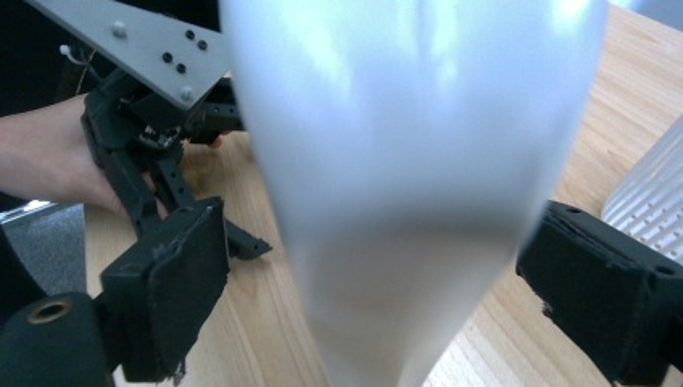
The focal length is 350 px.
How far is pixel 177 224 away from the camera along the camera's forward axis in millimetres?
81

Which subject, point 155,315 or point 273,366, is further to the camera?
point 273,366

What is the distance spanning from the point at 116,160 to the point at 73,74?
0.264 feet

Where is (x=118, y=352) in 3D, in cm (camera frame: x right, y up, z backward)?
(-4.1, -2.9, -6.4)

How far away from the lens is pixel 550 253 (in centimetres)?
8.0

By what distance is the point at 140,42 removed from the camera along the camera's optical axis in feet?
0.513

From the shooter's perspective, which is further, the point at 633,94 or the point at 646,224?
the point at 633,94

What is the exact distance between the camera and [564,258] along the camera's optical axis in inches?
3.01

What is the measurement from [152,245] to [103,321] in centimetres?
1.6

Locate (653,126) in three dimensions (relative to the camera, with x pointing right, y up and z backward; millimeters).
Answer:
(263, 57, -292)

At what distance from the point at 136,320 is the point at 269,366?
0.154 m

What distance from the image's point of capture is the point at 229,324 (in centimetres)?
21.4

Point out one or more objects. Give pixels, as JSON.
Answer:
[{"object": "bottle", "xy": [411, 162]}]

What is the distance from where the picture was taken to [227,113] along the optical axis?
241 mm

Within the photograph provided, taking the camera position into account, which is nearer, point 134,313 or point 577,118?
point 134,313

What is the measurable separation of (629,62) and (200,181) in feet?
1.394

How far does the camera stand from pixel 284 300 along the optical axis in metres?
0.221

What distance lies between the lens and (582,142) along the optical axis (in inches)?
11.21
